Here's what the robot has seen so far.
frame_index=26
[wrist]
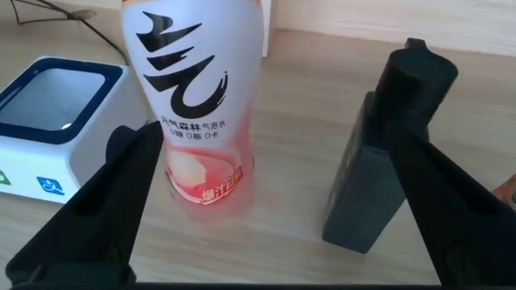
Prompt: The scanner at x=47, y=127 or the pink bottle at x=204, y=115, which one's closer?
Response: the pink bottle

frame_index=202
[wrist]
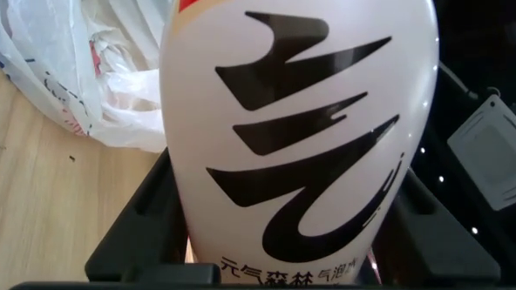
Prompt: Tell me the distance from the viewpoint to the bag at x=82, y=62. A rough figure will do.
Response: 0.18 m

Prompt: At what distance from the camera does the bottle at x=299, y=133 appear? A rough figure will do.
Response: 0.06 m

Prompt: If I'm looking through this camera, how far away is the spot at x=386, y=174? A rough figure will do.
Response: 0.07 m

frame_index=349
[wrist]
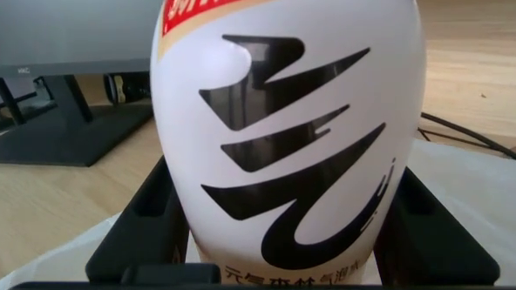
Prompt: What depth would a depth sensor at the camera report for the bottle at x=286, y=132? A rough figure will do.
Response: 0.06 m

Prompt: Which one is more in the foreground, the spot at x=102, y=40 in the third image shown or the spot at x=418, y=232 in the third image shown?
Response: the spot at x=418, y=232 in the third image shown

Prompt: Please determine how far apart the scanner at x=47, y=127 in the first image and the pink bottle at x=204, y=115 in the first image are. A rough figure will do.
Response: 0.15 m

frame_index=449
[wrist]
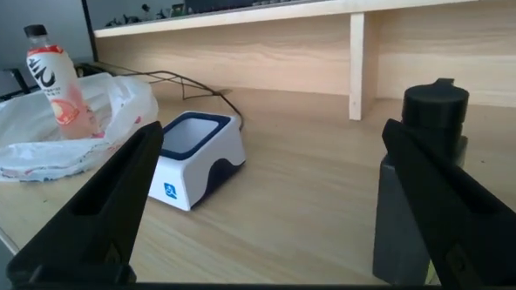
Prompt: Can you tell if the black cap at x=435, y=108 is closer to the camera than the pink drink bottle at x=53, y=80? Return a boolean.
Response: true

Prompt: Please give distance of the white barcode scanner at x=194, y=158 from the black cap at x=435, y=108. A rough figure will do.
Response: 0.22 m

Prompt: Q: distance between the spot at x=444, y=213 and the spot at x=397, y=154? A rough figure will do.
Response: 0.03 m

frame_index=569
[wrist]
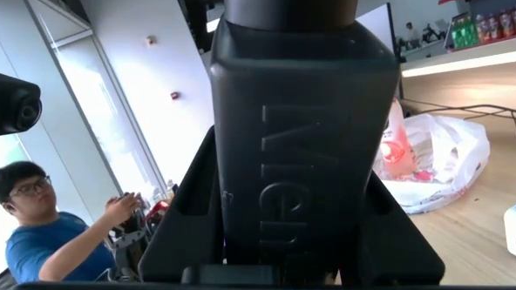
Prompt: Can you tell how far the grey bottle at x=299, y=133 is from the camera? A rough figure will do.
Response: 0.06 m

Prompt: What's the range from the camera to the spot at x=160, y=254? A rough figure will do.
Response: 0.07 m

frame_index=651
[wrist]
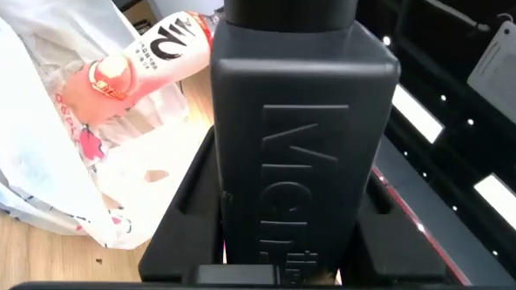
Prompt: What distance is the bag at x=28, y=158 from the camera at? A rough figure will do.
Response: 0.17 m

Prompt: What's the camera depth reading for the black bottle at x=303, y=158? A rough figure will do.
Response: 0.06 m

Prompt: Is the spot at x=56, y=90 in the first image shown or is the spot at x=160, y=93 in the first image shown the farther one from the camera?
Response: the spot at x=56, y=90 in the first image shown

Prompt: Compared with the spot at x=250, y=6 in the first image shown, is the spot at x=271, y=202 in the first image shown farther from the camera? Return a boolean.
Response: true

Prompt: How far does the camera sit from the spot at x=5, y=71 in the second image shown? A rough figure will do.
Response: 0.17 m

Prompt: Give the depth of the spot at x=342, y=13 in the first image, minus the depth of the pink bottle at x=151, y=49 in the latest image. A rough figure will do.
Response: 0.13 m

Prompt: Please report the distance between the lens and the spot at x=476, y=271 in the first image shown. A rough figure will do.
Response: 0.07 m

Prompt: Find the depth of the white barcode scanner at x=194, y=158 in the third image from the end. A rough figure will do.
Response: 0.30 m

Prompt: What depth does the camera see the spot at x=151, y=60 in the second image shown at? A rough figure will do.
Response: 0.42 m

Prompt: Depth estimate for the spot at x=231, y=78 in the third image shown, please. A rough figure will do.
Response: 0.06 m

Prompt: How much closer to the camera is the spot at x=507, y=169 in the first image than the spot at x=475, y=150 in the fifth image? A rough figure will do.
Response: 0.18 m

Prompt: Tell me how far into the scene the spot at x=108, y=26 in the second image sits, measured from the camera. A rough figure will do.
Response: 0.36 m

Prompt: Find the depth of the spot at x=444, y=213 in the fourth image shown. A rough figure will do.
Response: 0.08 m

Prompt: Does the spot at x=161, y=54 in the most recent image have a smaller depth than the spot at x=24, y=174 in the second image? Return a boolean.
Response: false

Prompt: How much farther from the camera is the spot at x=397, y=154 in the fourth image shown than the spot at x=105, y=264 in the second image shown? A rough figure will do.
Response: 0.04 m

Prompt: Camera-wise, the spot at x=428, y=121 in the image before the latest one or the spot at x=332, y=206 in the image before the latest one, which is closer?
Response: the spot at x=332, y=206 in the image before the latest one

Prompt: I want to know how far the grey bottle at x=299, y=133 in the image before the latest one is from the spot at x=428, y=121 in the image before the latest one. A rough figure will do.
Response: 0.68 m

